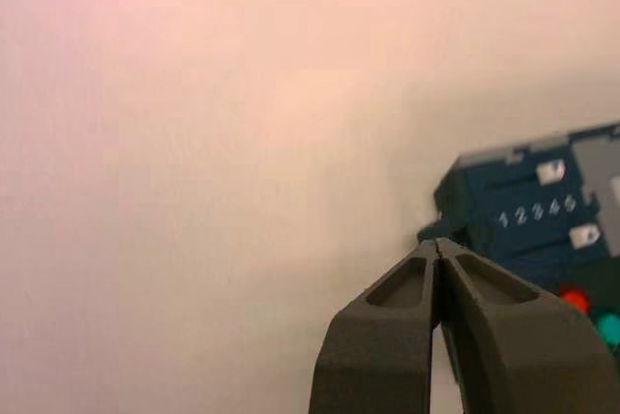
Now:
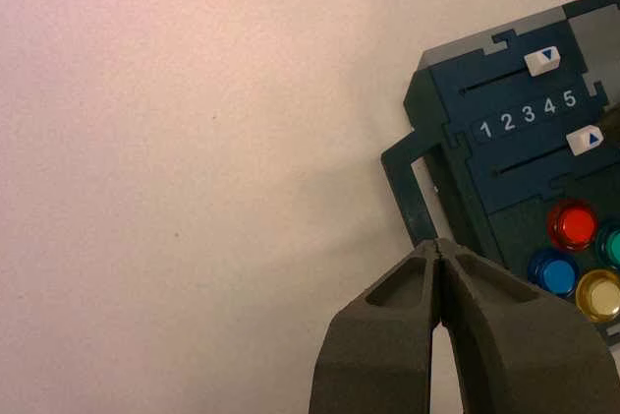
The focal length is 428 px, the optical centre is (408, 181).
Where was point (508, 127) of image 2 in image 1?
[521, 219]
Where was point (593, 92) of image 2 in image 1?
[589, 201]
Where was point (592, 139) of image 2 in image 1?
[590, 235]
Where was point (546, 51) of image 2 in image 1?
[555, 163]
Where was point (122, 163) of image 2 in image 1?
[194, 214]
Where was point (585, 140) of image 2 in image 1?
[584, 235]
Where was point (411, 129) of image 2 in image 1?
[439, 215]
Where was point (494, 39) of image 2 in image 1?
[515, 150]
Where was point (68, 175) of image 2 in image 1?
[147, 218]
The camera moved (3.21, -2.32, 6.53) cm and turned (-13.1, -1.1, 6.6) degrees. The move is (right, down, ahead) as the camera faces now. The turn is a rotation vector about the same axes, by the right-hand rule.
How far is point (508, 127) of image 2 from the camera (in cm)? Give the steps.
In image 1: (521, 219)
Lens distortion: small
With the camera's turn undone = (521, 219) rotated by (13.1, 1.1, -6.6) degrees = (529, 107)
Parallax in x = 529 - 508 = 21 px
Pixels from centre = 529 - 408 = 121 px
Depth = (focal length * move right - pixels from centre * move ahead) / parallax = (428 * 3.21 - 121 * 6.53) / 21 = (1373.88 - 790.13) / 21 = 583.75 / 21 = 27.8 cm
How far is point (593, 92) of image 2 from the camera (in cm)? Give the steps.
In image 1: (589, 201)
Lens distortion: small
With the camera's turn undone = (589, 201) rotated by (13.1, 1.1, -6.6) degrees = (598, 80)
Parallax in y = 80 - 92 = -12 px
Pixels from centre = 80 - 181 = -101 px
Depth = (focal length * move down - pixels from centre * move ahead) / parallax = (428 * (-2.32) - (-101) * 6.53) / (-12) = (-992.96 - (-659.53)) / (-12) = -333.43 / (-12) = 27.8 cm
